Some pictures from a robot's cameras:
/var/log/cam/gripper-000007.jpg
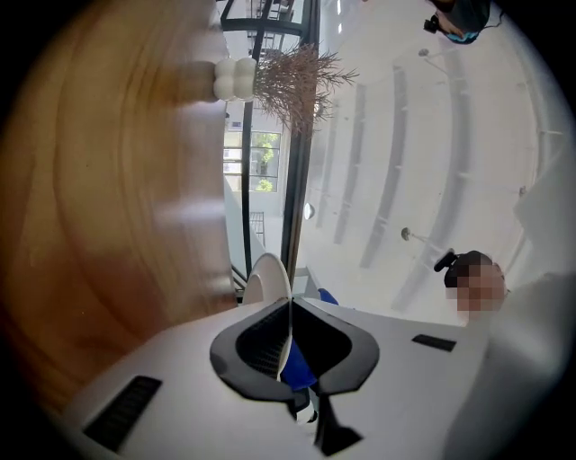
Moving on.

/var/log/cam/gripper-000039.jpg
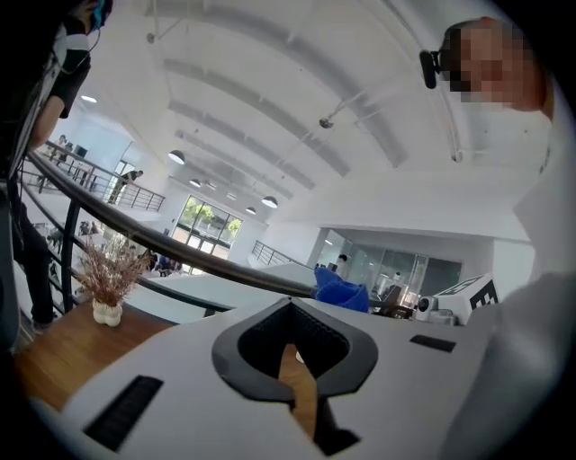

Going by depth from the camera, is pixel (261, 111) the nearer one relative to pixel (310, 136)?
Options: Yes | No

Yes

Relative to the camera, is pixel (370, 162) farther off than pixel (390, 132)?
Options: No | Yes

Yes

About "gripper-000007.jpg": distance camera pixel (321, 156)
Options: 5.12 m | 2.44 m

5.12 m

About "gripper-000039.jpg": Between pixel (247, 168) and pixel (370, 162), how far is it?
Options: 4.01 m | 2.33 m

4.01 m

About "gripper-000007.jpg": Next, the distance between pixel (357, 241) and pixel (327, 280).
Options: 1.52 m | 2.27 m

1.52 m

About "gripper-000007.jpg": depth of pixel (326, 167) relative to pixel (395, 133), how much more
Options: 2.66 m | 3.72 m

2.66 m

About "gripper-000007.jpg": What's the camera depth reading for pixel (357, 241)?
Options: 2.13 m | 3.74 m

3.74 m

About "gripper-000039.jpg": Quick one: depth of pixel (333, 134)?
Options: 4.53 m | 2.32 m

2.32 m

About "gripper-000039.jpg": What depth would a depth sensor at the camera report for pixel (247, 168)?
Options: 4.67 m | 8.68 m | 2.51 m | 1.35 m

4.67 m

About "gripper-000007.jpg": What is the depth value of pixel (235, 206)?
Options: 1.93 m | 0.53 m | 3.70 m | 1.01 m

1.93 m

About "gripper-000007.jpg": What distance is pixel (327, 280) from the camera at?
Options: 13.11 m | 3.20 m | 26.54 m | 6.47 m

3.20 m

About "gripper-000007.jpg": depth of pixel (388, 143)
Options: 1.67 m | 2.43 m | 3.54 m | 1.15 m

2.43 m

